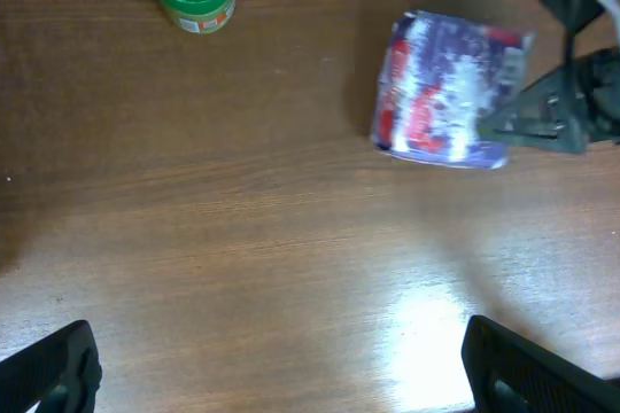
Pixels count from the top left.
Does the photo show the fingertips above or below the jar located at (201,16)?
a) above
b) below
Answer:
b
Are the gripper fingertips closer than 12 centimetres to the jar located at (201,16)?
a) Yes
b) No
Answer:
b
